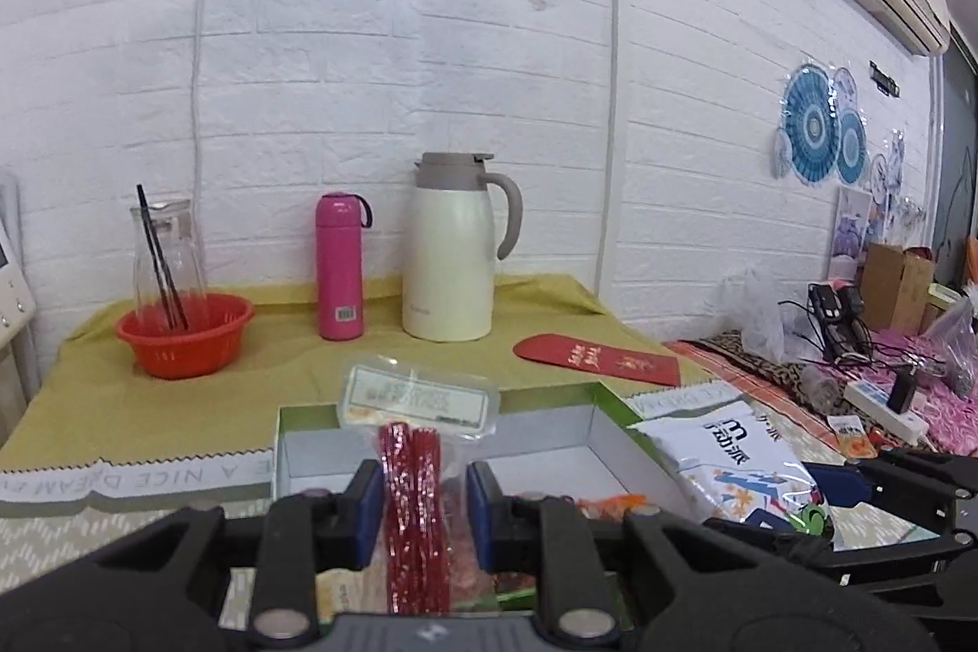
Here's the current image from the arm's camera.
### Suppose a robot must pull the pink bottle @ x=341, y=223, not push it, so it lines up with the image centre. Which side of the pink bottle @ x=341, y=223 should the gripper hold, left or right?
right

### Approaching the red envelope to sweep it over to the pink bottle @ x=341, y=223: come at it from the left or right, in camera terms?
right

